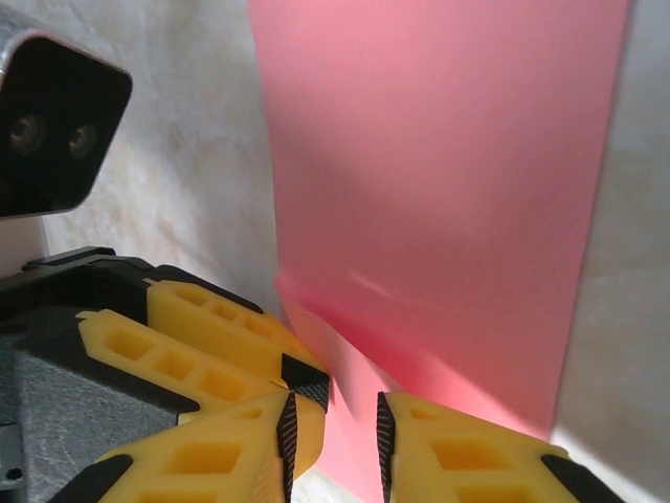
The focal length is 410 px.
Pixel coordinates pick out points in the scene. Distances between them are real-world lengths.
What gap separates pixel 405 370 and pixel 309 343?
0.143 ft

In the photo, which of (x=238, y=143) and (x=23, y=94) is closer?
(x=23, y=94)

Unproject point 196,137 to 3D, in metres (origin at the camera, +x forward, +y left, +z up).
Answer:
(0.174, 0.059, 0.050)

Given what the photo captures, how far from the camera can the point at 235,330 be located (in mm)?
124

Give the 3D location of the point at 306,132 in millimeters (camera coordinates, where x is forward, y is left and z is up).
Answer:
(125, 9, 38)

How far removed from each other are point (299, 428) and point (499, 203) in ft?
0.233

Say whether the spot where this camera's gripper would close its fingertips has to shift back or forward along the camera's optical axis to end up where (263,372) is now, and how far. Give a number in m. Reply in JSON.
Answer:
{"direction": "forward", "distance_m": 0.031}

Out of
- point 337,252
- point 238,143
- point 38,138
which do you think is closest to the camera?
point 38,138

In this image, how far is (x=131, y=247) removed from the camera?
0.272m

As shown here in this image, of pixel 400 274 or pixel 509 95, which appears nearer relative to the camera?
pixel 509 95

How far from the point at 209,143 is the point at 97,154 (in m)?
0.058

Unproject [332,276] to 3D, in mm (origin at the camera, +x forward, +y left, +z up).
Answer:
(133, 1, -6)

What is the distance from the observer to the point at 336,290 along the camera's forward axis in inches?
5.25

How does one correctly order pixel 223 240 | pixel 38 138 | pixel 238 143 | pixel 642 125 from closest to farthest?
1. pixel 642 125
2. pixel 38 138
3. pixel 238 143
4. pixel 223 240

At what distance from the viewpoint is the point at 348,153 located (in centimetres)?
11.6

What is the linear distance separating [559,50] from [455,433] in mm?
70

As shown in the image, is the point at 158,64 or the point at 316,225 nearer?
the point at 316,225

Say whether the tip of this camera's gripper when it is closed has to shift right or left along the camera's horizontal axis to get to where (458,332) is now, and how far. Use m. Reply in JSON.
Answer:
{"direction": "right", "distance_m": 0.030}

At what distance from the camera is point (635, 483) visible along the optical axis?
0.082 m

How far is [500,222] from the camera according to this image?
8.9 centimetres

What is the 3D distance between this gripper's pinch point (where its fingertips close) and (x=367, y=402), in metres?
0.046

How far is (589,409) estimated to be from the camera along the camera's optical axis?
8.5cm

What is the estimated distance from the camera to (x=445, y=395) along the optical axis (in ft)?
0.366

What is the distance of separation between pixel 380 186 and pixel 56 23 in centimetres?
28.8

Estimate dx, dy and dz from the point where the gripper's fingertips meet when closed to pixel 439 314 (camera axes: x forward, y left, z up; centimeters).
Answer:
(1.3, -2.6, 2.0)

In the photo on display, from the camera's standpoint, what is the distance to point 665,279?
7.0 centimetres

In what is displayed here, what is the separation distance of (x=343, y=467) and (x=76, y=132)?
0.463 ft
